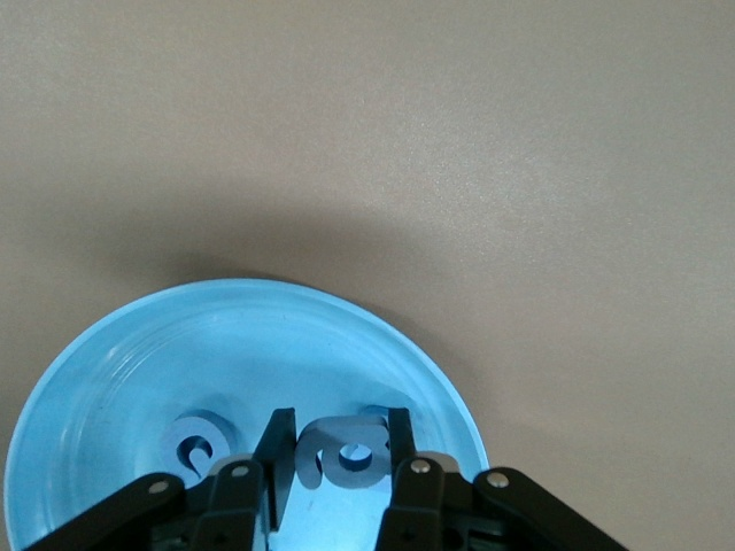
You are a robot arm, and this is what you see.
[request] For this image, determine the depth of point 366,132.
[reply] 182 mm.
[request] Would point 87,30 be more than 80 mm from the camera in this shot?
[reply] Yes.
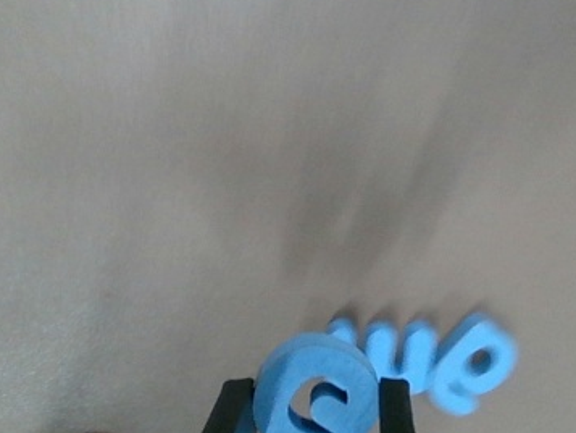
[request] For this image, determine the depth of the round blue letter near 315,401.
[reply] 157 mm.
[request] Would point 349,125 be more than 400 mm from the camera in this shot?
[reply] No.
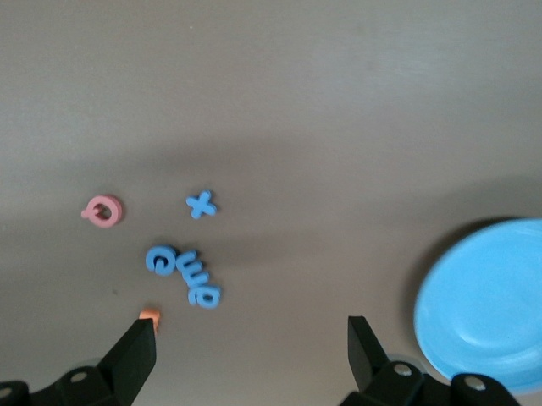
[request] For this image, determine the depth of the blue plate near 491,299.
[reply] 346 mm.
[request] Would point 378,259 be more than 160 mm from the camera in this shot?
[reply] Yes.
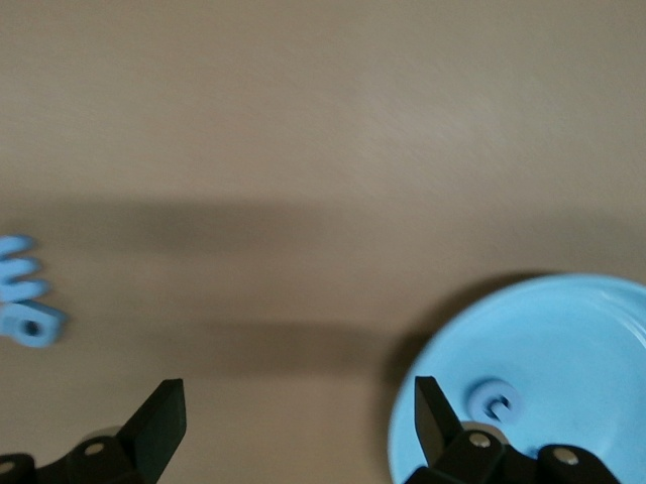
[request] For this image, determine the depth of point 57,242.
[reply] 225 mm.
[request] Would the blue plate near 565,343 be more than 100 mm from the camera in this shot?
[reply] Yes.
